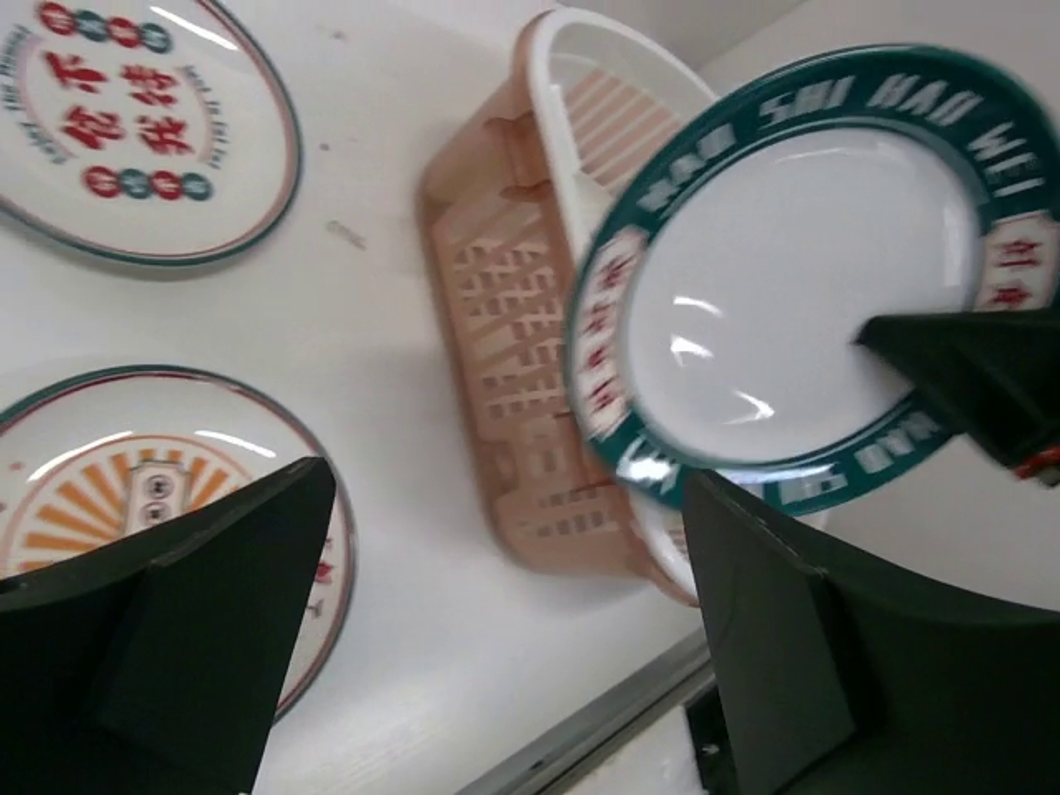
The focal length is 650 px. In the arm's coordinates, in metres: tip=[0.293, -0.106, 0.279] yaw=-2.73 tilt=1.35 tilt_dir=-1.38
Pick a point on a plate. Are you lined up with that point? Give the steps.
Plate: at (153, 149)
Where the gripper would land if lowered straight down: (161, 572)
Gap right in the picture ≈ -0.054 m
Gap up in the picture ≈ 0.232 m
Picture right, in the arm's axes = (cos(yaw), sin(yaw)) = (cos(-2.73), sin(-2.73)) = (-0.916, -0.400)
Picture up, in the arm's axes = (-sin(yaw), cos(yaw)) = (0.400, -0.916)
Move = gap right · picture right + gap up · picture up = -0.054 · (-0.916, -0.400) + 0.232 · (0.400, -0.916) = (0.142, -0.191) m
Goal = tip + move = (0.293, -0.106) + (0.142, -0.191) = (0.435, -0.297) m
Distance to move = √(0.142² + (-0.191)²) = 0.238 m
Lined up (within 0.02 m)? 0.238 ≥ 0.02, so no
